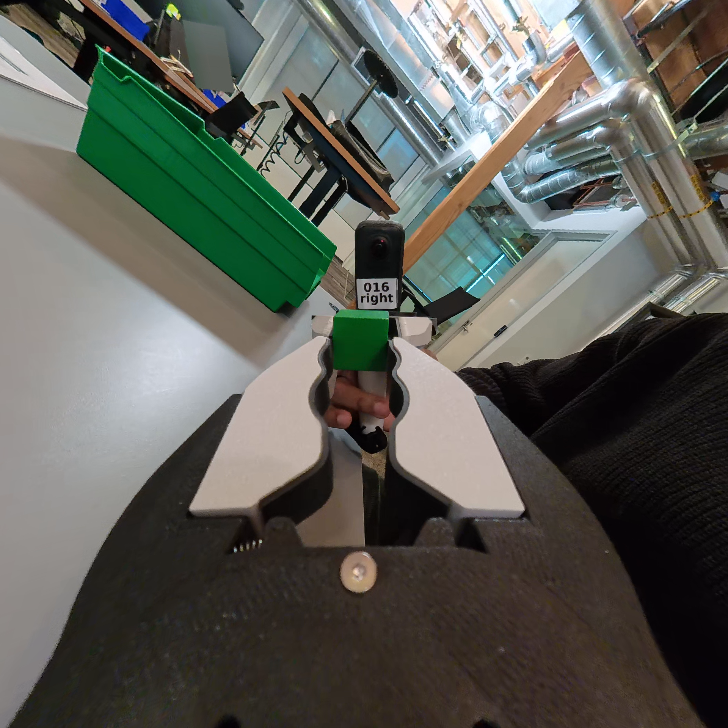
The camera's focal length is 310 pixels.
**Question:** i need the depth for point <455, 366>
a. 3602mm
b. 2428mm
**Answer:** a

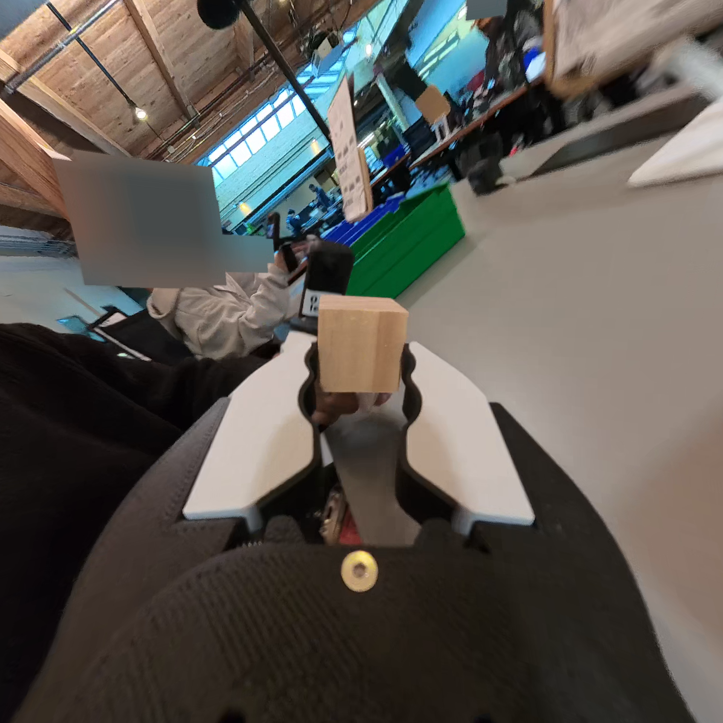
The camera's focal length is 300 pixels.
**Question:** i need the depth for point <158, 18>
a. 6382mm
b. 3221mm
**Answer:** b

